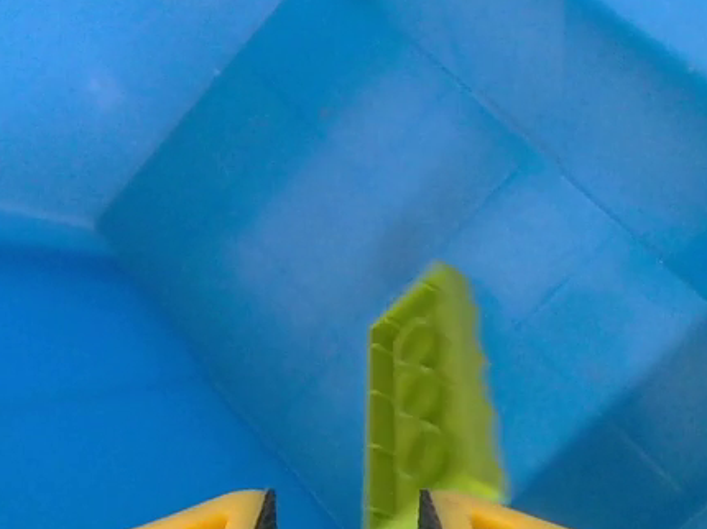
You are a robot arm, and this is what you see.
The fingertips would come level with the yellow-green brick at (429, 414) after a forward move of 4.1 cm.
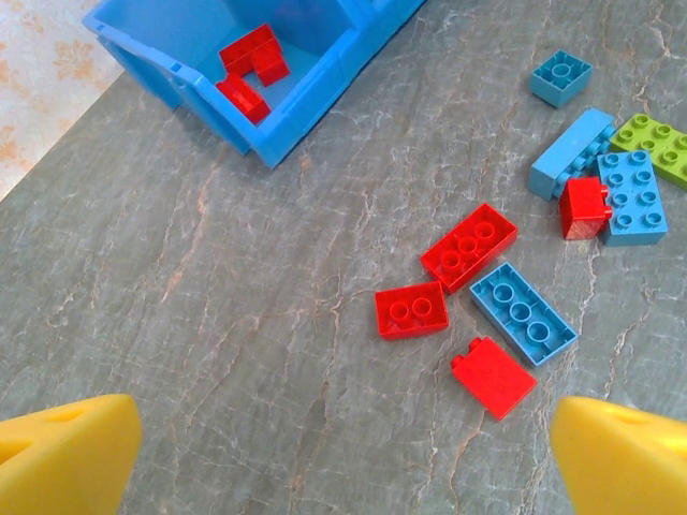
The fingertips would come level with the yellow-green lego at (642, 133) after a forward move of 24.9 cm.
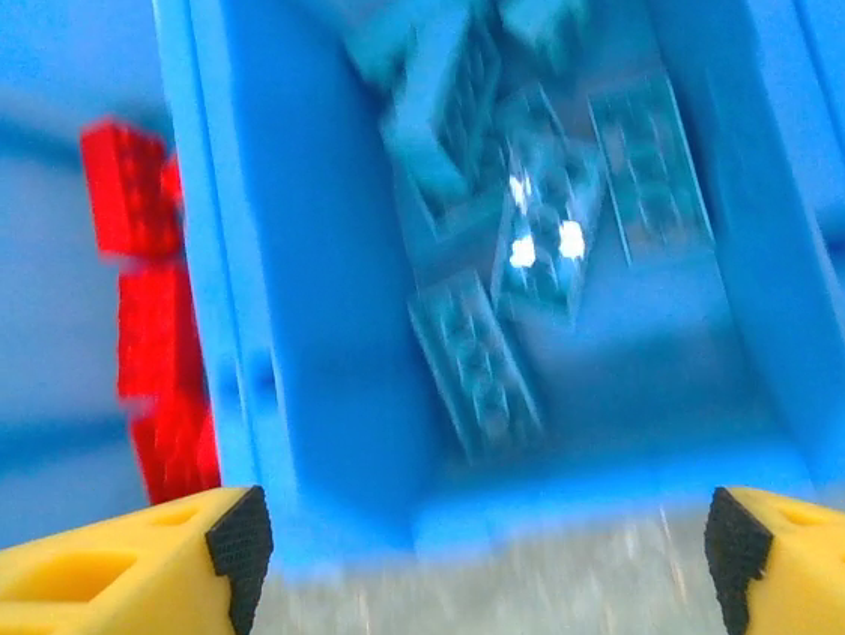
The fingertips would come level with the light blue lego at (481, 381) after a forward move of 12.4 cm.
